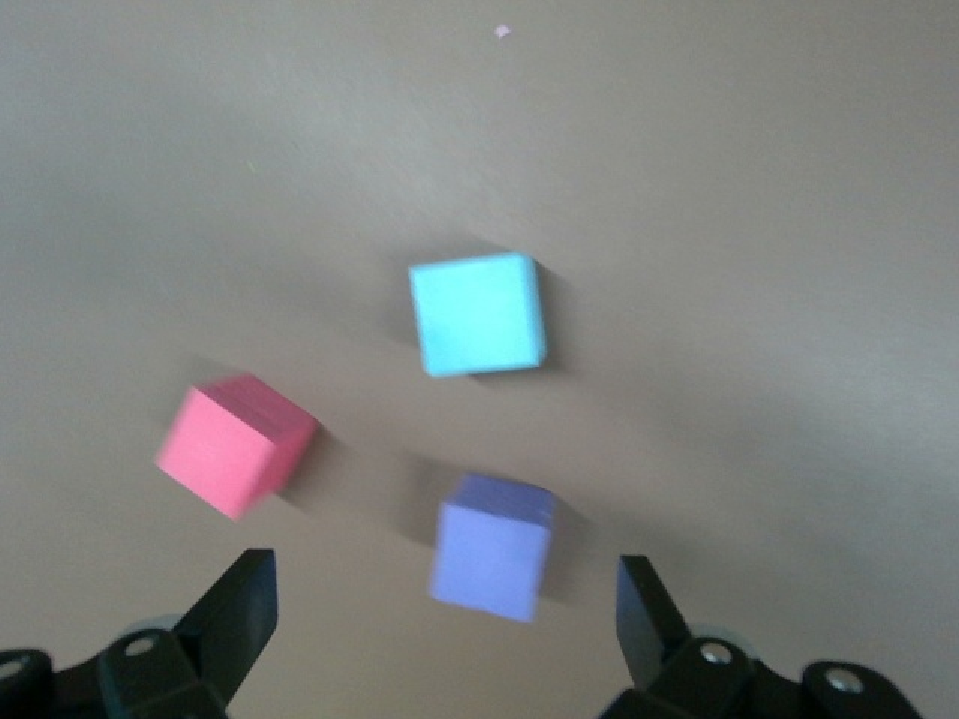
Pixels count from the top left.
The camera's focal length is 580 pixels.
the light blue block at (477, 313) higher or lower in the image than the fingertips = higher
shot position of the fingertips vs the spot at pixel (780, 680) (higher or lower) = higher
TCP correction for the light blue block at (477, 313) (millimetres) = right: 6, up: 77
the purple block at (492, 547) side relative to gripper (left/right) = right
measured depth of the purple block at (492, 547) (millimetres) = 326
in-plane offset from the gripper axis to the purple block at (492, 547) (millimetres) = right: 15, down: 54
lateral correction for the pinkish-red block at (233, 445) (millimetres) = left: 140
